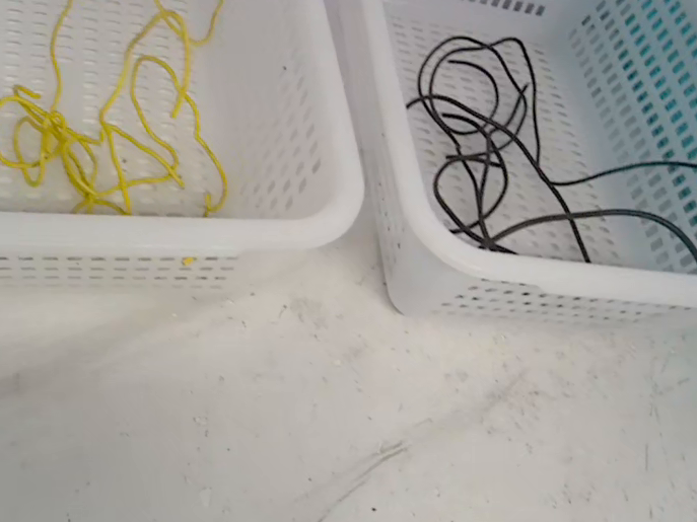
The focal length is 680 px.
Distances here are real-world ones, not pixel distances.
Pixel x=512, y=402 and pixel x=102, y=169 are 10.7in apart.
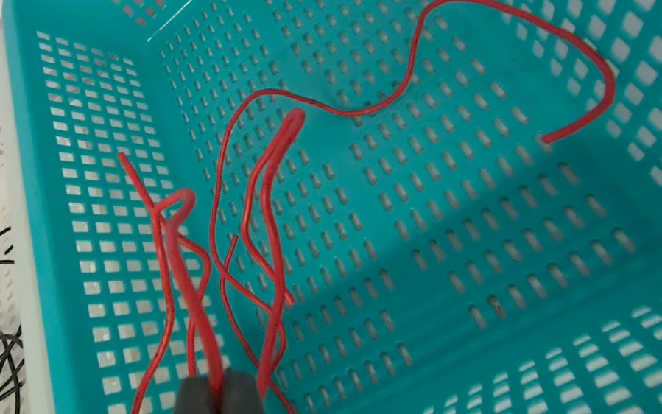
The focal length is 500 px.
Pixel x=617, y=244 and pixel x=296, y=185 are 5.7in apart.
